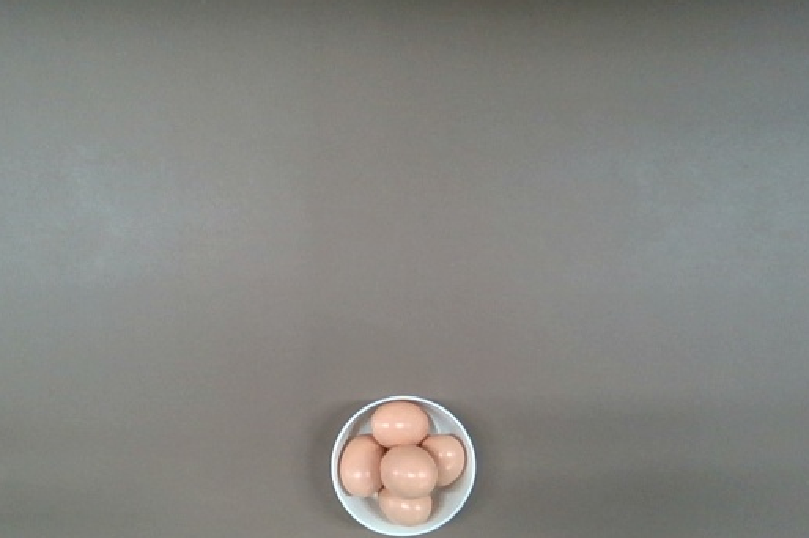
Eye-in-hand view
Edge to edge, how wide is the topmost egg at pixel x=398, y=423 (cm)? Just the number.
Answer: 4.7
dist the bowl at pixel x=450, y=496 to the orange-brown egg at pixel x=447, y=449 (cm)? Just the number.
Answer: 4.7
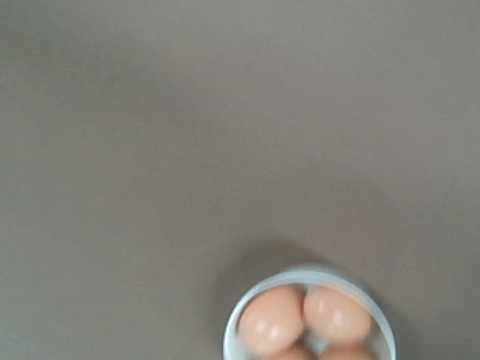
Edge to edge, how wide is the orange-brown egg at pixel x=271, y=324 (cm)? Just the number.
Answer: 4.5
